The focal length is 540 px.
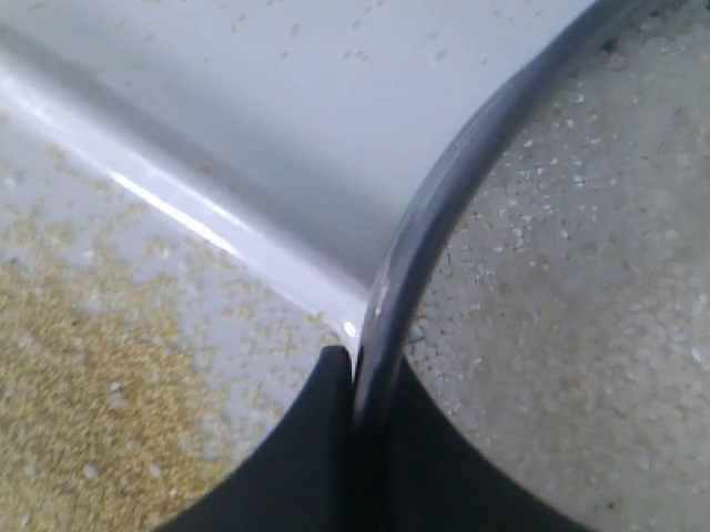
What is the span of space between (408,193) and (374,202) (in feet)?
0.04

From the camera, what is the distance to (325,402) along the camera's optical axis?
9.1cm

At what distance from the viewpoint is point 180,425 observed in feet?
0.58

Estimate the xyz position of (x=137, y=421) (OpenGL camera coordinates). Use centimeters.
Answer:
(-6.9, -5.8, -17.6)

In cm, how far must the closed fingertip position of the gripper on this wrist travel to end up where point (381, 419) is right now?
3.2

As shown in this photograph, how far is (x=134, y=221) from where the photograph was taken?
17.9 cm

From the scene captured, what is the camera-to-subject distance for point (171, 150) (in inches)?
7.06

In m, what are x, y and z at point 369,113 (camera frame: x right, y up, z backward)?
(0.005, 0.043, -0.183)

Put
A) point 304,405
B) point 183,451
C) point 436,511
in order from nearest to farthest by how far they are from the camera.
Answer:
point 436,511
point 304,405
point 183,451

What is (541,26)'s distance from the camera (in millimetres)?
187

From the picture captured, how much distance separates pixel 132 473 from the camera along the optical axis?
0.17 meters

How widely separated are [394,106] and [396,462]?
133mm

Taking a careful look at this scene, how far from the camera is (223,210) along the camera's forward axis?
179 mm

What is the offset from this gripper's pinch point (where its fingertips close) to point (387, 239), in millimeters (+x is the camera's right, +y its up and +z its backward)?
(10, 32, -64)

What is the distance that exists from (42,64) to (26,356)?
9.6 cm

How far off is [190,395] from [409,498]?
128 millimetres

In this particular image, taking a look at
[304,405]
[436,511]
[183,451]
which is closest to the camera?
[436,511]

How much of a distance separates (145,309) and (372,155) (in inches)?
3.52

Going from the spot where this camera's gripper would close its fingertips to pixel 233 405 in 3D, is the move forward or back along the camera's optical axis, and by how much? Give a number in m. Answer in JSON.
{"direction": "forward", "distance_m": 0.059}

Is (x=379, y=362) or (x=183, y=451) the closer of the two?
(x=379, y=362)

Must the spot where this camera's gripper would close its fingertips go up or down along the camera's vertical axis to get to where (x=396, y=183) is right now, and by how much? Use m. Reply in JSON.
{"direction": "up", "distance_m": 0.051}

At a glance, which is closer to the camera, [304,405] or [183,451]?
[304,405]

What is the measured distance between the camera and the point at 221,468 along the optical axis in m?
0.18

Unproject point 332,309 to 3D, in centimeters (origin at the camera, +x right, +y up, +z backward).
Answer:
(-0.7, -2.3, -18.1)

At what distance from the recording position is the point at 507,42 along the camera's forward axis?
0.610 ft

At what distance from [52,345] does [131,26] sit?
107 mm
